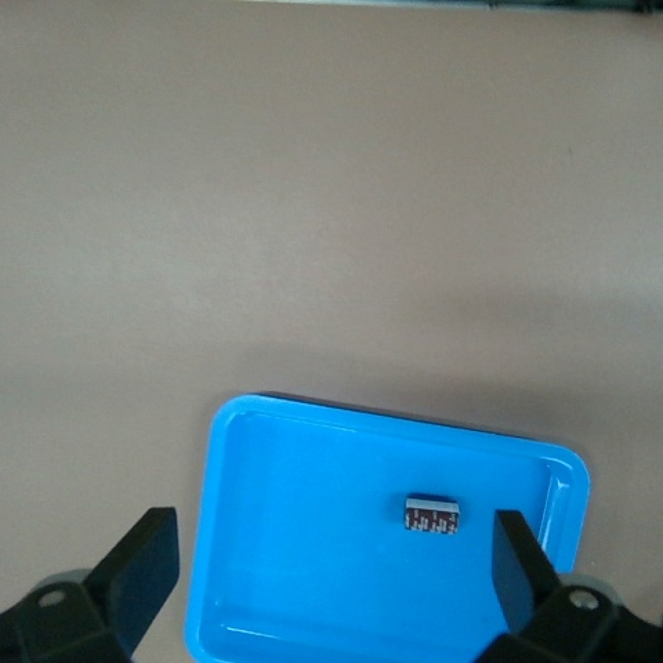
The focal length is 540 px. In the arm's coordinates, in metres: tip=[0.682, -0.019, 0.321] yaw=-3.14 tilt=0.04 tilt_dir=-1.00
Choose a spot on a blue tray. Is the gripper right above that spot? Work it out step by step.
Blue tray: pixel (311, 572)
Where the gripper would land: (365, 386)
Gap right in the picture: about -0.054 m
Gap up in the picture: about -0.177 m
Picture right, in the arm's axes = (cos(yaw), sin(yaw)) = (cos(-3.14), sin(-3.14)) = (-1.000, -0.002)
Picture up, in the arm's axes = (-sin(yaw), cos(yaw)) = (0.002, -1.000)
Move = gap right * picture right + gap up * picture up = -0.054 * (-1.000, -0.002) + (-0.177) * (0.002, -1.000) = (0.054, 0.177) m
Target = tip + move = (0.682, -0.019) + (0.054, 0.177) = (0.736, 0.158) m
Distance to move = sqrt(0.054^2 + 0.177^2) = 0.185 m
Lined up (within 0.02 m)? 0.185 >= 0.02, so no
